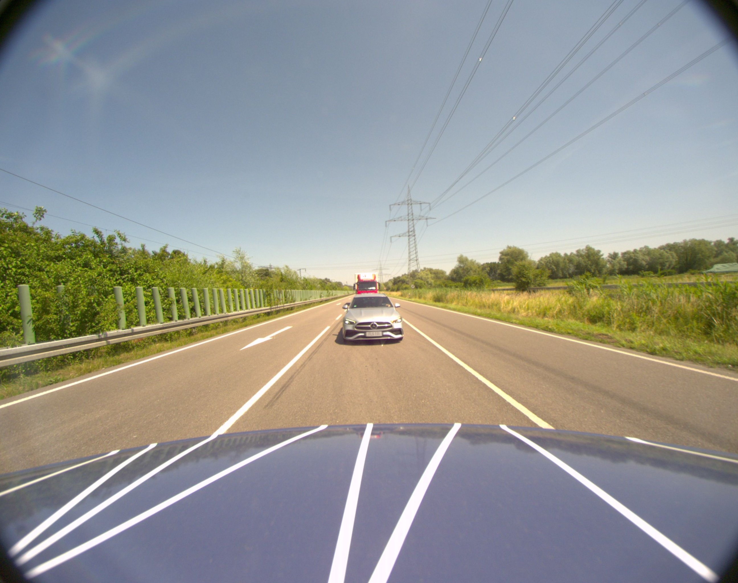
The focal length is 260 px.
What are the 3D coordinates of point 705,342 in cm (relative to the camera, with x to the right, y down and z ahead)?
(818, 117, 632)

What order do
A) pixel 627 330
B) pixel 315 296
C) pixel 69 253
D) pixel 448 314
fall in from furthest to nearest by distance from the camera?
1. pixel 315 296
2. pixel 448 314
3. pixel 69 253
4. pixel 627 330

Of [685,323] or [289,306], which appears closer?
[685,323]

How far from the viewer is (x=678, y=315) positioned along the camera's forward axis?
7179 mm

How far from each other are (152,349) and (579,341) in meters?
12.7

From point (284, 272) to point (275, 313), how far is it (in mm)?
20207

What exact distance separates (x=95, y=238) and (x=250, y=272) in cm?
1235

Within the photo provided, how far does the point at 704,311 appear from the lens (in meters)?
7.22

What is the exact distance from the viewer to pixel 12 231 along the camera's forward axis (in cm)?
784

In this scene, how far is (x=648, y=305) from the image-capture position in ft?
27.7

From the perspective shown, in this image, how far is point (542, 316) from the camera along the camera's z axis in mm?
12333

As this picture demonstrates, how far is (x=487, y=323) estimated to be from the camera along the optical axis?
39.1 feet

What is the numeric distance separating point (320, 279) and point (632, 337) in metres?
50.0

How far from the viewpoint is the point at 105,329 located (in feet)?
20.7

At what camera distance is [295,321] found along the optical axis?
15.6 metres

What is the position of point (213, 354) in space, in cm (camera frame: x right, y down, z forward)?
(-457, 175, 757)

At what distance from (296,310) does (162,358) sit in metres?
16.1

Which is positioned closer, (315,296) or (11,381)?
(11,381)

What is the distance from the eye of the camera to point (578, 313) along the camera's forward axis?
10.9 m

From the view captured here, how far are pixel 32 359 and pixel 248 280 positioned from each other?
16.3m

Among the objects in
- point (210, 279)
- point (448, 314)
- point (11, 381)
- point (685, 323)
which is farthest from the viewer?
point (448, 314)

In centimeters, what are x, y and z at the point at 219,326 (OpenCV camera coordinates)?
(-693, 149, 1190)

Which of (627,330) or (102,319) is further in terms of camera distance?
(627,330)
